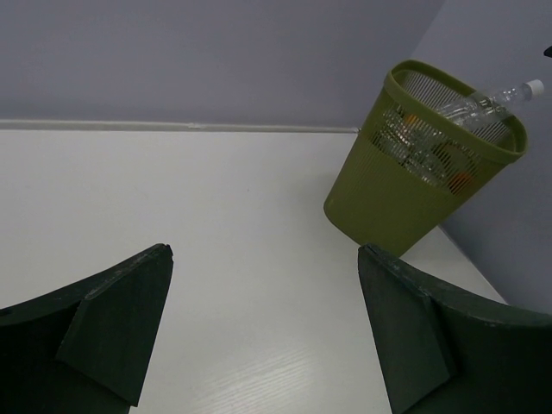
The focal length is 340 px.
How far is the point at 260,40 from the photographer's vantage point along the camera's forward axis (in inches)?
27.36

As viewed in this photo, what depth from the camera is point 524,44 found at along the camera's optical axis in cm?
68.1

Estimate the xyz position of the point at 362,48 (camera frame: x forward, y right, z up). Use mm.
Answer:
(828, 208, 403)

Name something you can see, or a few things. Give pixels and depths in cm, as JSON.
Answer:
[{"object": "bin", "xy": [388, 207], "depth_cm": 59.1}]

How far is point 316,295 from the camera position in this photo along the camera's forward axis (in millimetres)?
558

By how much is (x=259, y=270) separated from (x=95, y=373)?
1.533 feet

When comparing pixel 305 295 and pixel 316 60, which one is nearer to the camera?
pixel 305 295

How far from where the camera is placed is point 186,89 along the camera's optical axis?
0.710 m

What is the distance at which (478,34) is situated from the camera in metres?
0.753

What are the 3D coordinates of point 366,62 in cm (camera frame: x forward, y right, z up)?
(86.7, 22.7, 38.6)

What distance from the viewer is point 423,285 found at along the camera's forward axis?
0.308 ft

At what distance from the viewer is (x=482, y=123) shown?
636mm

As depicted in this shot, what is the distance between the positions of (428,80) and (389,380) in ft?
2.222

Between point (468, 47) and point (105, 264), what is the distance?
2.874 feet

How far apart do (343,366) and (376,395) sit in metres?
0.059

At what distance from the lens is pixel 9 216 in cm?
47.1

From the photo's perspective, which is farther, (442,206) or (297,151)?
(297,151)

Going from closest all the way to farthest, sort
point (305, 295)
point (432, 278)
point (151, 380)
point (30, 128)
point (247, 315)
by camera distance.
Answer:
point (432, 278) → point (151, 380) → point (247, 315) → point (305, 295) → point (30, 128)
